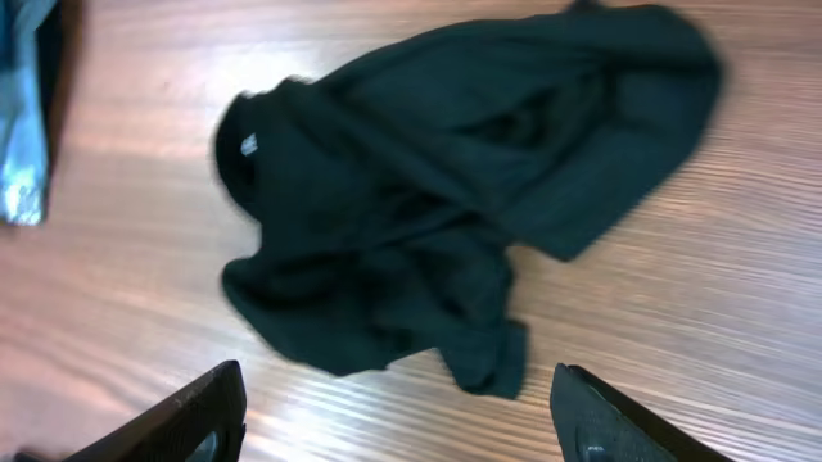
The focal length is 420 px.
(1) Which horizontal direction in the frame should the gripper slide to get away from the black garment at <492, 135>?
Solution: left
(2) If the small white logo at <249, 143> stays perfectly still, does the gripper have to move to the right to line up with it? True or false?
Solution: false
